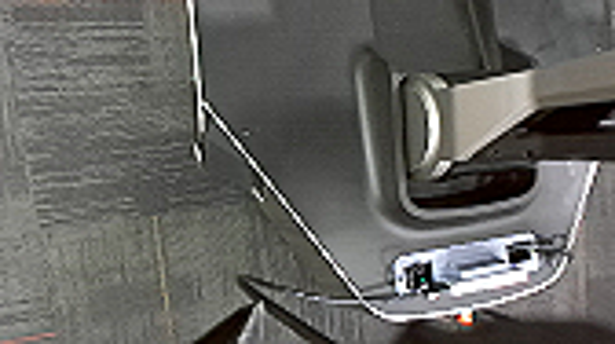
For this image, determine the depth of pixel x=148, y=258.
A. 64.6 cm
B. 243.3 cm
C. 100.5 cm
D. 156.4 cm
A.

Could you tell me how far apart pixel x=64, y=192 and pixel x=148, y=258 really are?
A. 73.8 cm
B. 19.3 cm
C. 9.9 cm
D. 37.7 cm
B.

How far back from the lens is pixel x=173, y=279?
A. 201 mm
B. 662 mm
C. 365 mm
B.

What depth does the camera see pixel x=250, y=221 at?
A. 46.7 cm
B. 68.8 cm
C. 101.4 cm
B.

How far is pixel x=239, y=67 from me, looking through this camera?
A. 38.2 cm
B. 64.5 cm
A.

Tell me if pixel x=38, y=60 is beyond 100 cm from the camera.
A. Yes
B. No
B.

